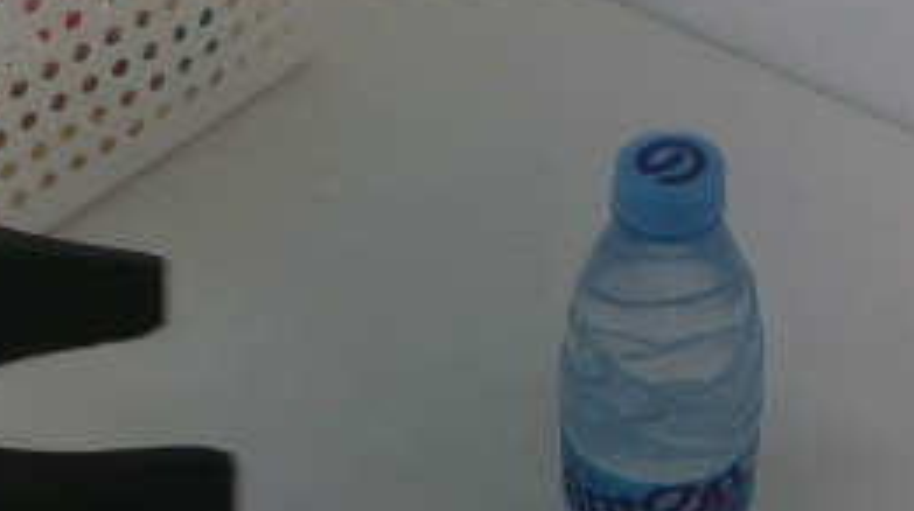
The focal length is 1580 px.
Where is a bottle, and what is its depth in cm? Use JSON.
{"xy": [667, 313], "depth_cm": 44.7}
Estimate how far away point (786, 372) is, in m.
0.596
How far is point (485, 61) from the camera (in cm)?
72.1
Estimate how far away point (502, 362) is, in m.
0.606
